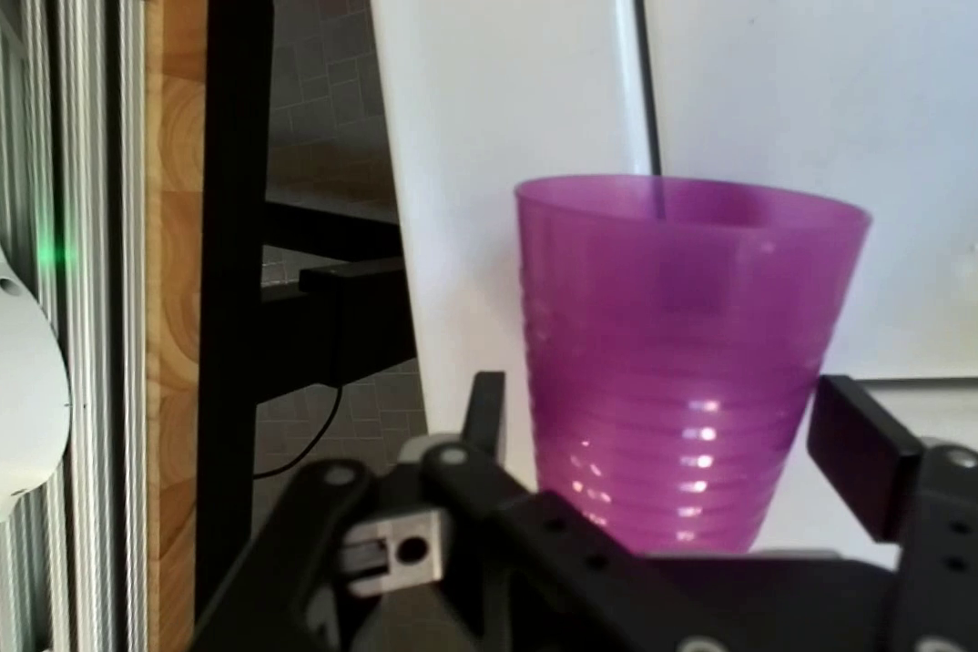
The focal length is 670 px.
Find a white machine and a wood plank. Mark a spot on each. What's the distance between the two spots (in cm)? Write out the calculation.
White machine: pixel (7, 394), depth ≈ 34.8 cm
Wood plank: pixel (166, 37), depth ≈ 35.1 cm
Gap across the image ≈ 20.4 cm
Depth gap = 35.1 - 34.8 = 0.3 cm
Distance = √(gap across the image² + depth gap²) = √(20.4² + 0.3²) = 20.4 cm
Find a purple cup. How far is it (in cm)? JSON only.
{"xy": [687, 271], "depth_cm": 12.4}
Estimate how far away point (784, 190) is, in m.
0.174
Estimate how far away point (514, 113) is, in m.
0.199
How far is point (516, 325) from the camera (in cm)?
20.9
